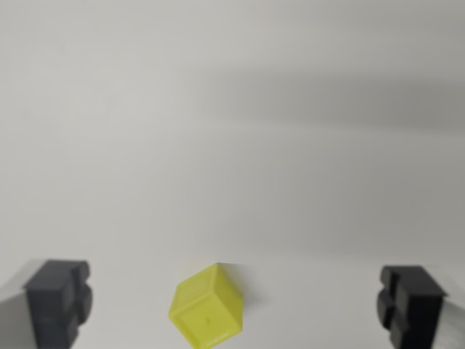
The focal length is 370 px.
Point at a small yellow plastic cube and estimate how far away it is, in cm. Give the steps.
Position in the image: (205, 312)
Endpoints: (176, 327), (238, 291)
Span in the image = sqrt((238 - 176)^2 + (327 - 291)^2) = 72 px
Actual span ≈ 7.7 cm
Depth = focal length * actual span / span in the image = 370 * 7.7 / 72 = 39.6 cm
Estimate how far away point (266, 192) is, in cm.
38.3
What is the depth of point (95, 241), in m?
0.402
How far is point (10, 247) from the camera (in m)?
0.406
